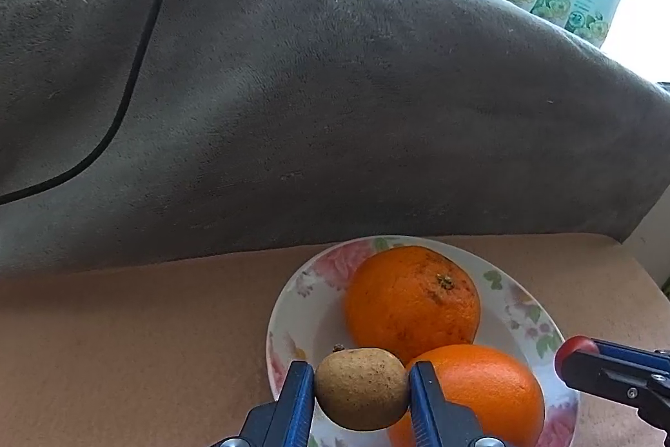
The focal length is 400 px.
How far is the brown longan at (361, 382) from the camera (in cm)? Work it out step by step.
True span ≈ 2.5 cm
Endpoints: (360, 348), (363, 432)
Span in the image = √((363 - 360)² + (432 - 348)²) = 84 px
Depth = focal length · true span / span in the image = 400 · 2.5 / 84 = 11.9 cm
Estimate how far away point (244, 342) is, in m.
0.209
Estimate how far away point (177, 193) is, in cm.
17.4
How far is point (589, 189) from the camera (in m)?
0.319
